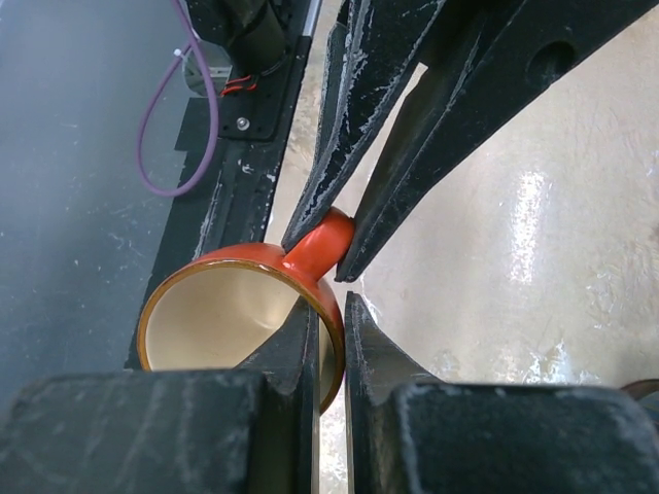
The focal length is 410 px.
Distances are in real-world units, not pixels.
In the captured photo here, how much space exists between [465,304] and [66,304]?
1.341ft

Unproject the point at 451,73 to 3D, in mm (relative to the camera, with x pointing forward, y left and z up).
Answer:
(89, -25, 40)

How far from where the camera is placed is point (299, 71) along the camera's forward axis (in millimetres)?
431

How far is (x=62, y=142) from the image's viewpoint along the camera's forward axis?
1.617 feet

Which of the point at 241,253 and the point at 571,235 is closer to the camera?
the point at 241,253

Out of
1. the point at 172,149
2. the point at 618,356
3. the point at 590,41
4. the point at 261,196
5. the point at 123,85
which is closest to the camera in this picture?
the point at 590,41

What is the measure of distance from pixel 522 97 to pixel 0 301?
569 mm

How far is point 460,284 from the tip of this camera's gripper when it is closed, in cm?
21.7

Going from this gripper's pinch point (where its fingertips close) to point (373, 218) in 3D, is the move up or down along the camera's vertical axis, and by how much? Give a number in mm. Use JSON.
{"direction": "up", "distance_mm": 27}

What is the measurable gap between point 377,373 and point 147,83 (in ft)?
1.709

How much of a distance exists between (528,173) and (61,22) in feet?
2.087

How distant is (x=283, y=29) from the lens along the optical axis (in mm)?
437

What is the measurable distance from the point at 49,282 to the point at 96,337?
9.5 cm

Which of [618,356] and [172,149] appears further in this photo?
[172,149]

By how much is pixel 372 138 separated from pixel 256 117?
357 millimetres

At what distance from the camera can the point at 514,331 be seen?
32.0 cm

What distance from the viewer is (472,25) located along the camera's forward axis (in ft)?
0.280

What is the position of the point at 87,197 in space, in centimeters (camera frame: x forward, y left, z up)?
(46.0, 28.8, 6.5)

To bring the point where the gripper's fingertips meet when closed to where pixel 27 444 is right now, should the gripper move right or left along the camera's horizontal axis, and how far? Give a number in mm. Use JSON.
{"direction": "left", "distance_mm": 22}

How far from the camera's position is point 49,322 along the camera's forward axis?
430 mm

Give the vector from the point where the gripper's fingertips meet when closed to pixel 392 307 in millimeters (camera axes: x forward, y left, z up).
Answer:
(199, -49, -28)

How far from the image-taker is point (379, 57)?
0.085m

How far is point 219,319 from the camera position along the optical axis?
152 millimetres

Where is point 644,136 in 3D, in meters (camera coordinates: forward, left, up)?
(0.331, -0.254, 0.097)

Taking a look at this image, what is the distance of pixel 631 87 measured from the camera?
34.4 cm

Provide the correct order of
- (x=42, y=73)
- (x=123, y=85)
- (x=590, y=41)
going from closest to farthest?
(x=590, y=41) < (x=123, y=85) < (x=42, y=73)

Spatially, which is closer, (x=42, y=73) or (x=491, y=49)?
(x=491, y=49)
